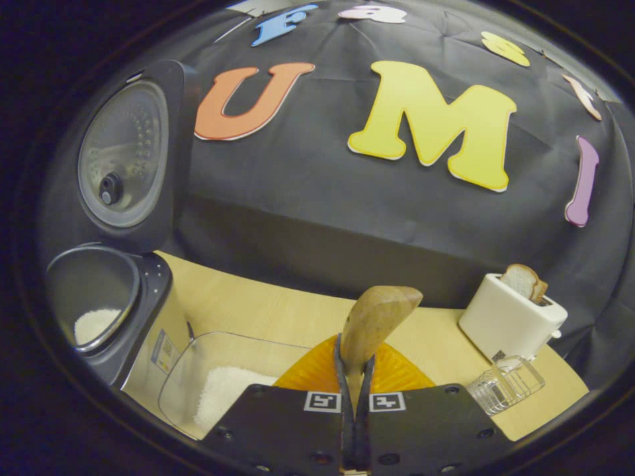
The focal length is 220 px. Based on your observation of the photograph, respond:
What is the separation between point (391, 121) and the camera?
14.73 inches

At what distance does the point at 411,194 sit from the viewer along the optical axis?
1.295ft

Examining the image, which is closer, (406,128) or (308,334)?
(308,334)

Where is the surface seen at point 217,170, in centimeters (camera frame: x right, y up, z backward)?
(-25.3, 19.6, -48.3)

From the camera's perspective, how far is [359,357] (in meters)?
0.098

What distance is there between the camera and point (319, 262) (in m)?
0.482

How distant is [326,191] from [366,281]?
24.0 centimetres

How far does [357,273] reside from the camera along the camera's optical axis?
1.540 ft

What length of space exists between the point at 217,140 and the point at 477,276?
744mm

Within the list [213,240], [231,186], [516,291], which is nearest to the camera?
[516,291]

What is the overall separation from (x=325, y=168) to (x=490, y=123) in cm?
39.3

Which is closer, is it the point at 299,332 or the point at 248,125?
the point at 299,332

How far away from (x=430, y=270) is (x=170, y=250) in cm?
76.7

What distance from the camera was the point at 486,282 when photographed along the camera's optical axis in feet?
1.120

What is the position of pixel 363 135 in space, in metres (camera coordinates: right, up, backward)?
(0.086, 0.243, -0.397)

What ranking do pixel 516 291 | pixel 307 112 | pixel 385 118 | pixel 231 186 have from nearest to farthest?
1. pixel 516 291
2. pixel 385 118
3. pixel 307 112
4. pixel 231 186

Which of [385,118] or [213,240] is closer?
[385,118]

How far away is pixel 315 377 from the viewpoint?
0.083 meters

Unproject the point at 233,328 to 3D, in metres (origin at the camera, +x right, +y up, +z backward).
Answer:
(-0.145, -0.163, -0.310)

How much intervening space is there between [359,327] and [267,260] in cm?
44.1

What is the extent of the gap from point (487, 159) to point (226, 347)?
0.612 m

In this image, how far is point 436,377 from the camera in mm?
234

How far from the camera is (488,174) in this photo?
0.330 m
